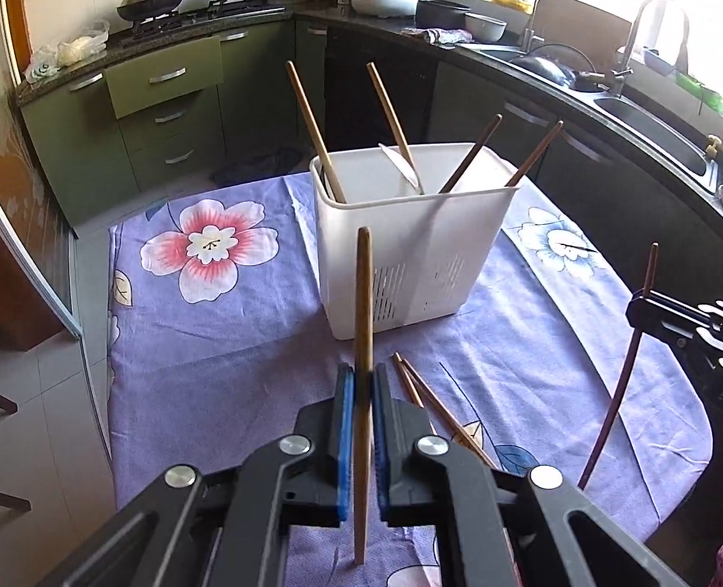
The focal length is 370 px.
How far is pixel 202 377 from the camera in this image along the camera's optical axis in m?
0.30

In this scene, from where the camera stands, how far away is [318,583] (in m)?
0.20

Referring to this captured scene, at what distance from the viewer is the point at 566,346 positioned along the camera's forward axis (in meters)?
0.34

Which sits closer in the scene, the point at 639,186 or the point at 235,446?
the point at 235,446

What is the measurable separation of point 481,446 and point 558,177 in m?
0.75

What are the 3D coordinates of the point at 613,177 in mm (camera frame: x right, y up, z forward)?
(561, 254, 640)

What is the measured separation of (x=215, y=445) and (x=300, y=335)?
12.8cm

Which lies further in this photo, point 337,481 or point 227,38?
point 227,38

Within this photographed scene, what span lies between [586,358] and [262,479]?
37.4 cm

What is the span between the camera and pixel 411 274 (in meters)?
0.28

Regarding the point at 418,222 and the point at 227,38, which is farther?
the point at 227,38

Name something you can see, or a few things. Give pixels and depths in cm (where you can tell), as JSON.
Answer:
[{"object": "white utensil basket", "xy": [412, 259], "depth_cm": 26.5}, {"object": "pale chopstick", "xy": [363, 324]}, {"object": "purple tabletop", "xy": [222, 348], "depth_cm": 31.9}]

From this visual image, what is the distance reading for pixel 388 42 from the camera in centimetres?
98.5

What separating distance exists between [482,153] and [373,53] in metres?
1.08

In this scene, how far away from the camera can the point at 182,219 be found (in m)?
0.43

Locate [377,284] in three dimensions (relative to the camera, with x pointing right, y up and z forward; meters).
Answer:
(0.012, 0.007, 0.276)

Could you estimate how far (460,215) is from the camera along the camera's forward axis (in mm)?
240

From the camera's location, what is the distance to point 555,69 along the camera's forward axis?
0.84 metres
